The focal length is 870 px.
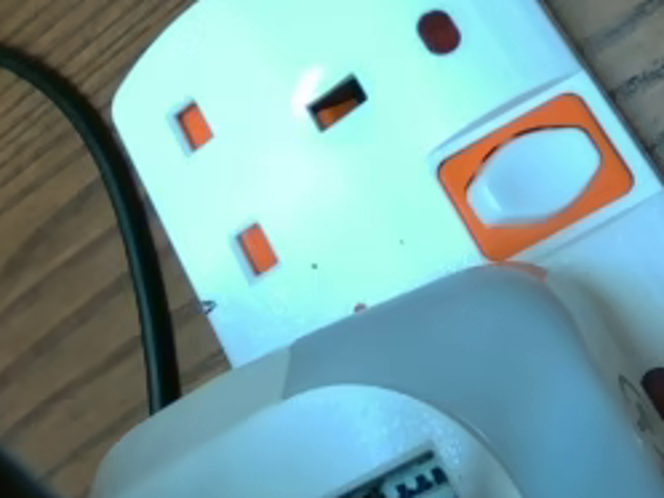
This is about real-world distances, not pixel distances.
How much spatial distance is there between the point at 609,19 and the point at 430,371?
0.075m

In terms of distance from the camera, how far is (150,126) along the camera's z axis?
13.8 centimetres

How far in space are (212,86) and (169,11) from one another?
0.139 feet

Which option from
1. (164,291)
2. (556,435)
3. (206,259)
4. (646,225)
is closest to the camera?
(556,435)

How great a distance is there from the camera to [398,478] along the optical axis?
0.086 metres

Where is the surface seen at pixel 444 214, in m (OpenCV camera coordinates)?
(0.015, -0.005, 0.118)

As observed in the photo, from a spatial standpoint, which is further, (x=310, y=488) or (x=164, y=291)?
(x=164, y=291)

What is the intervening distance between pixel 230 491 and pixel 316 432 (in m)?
0.012

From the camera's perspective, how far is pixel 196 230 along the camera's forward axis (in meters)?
0.135

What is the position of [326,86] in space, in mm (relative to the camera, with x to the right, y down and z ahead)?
(-1, -24, 126)

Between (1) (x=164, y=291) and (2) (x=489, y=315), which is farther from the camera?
(1) (x=164, y=291)

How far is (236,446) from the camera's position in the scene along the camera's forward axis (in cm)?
9.4

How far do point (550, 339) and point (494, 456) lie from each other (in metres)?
0.013

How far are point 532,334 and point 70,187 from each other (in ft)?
0.397

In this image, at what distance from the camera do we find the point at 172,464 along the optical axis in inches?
3.86

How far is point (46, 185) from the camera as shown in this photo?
0.182 metres

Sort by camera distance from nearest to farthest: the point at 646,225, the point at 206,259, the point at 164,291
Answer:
the point at 646,225
the point at 206,259
the point at 164,291

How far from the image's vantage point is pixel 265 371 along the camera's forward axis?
0.099 metres

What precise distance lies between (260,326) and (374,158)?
3.1 cm

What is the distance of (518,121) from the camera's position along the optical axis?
117 millimetres

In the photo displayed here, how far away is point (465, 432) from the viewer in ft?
0.271

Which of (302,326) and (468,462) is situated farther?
(302,326)

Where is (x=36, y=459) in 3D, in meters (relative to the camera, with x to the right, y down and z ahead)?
(-0.063, 0.045, 0.184)
